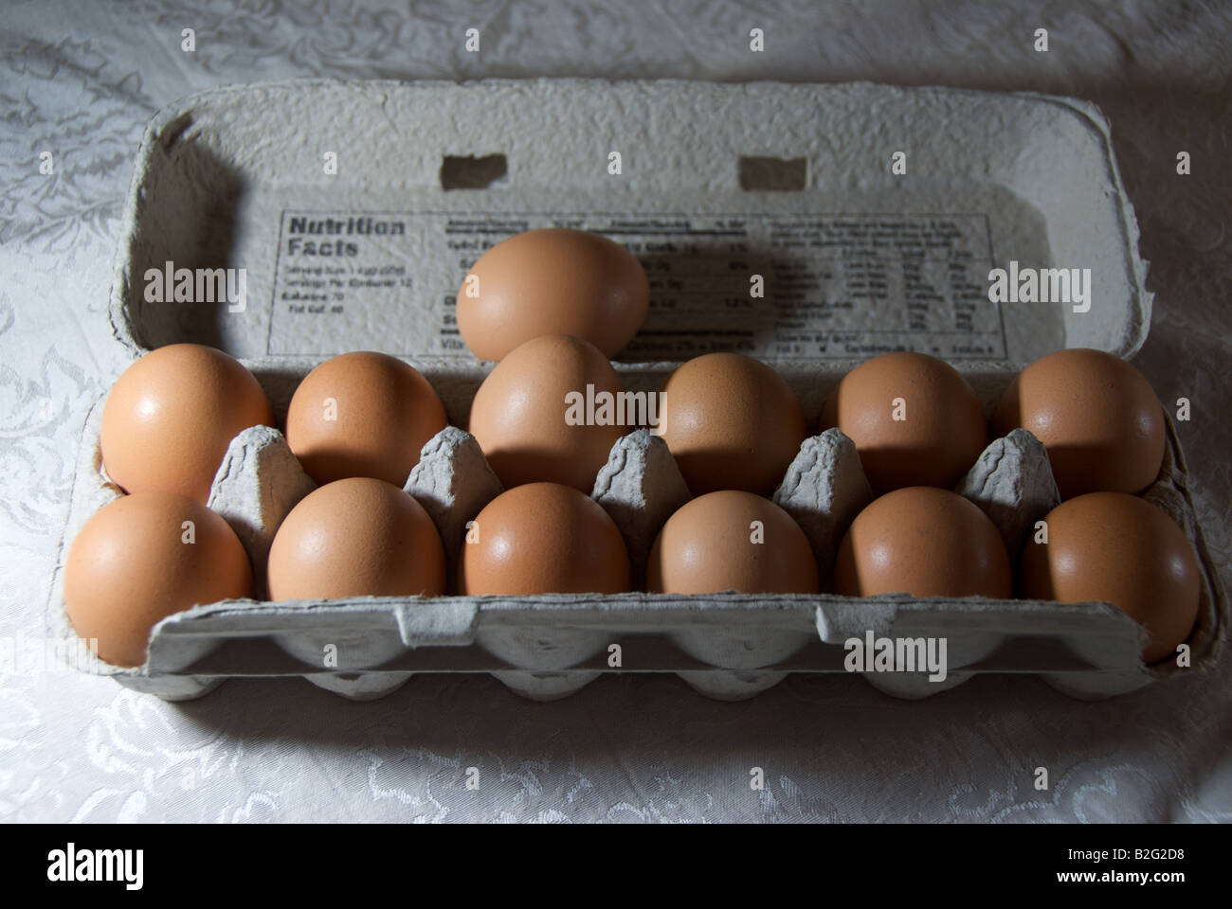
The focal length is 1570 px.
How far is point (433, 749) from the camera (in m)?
0.399
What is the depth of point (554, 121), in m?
0.490
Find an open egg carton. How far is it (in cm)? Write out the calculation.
Location: (702, 236)
Edges: (116, 330), (1125, 356)
Size in the image = sqrt((1125 - 116)**2 + (356 - 330)**2) = 1009 px
Real size ~ 30.6 cm
Distance = focal length * real size / size in the image = 1570 * 30.6 / 1009 = 47.6 cm
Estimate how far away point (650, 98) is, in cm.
48.9
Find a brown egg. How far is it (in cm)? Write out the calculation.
Location: (551, 292)
Edges: (457, 302), (647, 282)
Size in the image = sqrt((647 - 457)**2 + (302 - 282)**2) = 191 px
Real size ~ 5.3 cm
Distance = focal length * real size / size in the image = 1570 * 5.3 / 191 = 43.6 cm
